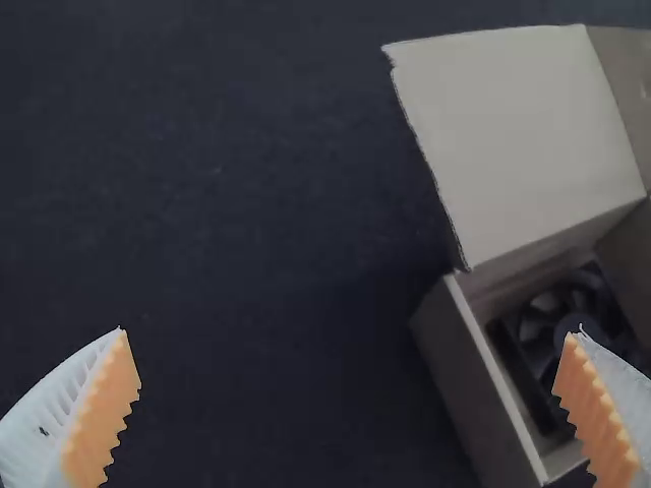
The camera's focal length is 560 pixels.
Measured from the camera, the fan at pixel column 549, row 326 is 35.7 centimetres away.
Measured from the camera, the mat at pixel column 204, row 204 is 38.8 centimetres away.
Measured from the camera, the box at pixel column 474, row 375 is 27.9 centimetres away.
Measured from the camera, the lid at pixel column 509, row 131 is 29.8 centimetres away.
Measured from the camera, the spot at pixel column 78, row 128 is 40.2 centimetres away.
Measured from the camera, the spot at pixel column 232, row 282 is 36.8 centimetres away.
